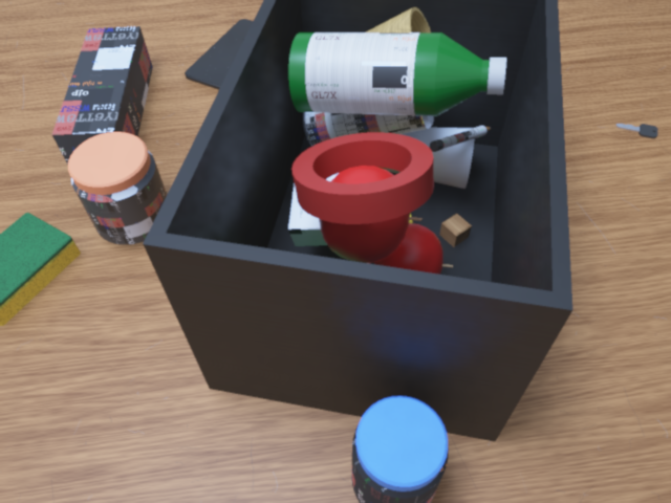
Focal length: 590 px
Operator: Which sits further from the lens, the bottle @ (387, 73) or the pen @ (458, 138)?
Robot: pen
Operator: Which sits further from the lens, the box @ (105, 88) or the surface at (640, 428)?
Robot: box @ (105, 88)
Operator: Which sits further from the lens, the jar @ (117, 186) or the surface at (184, 328)?
Robot: jar @ (117, 186)
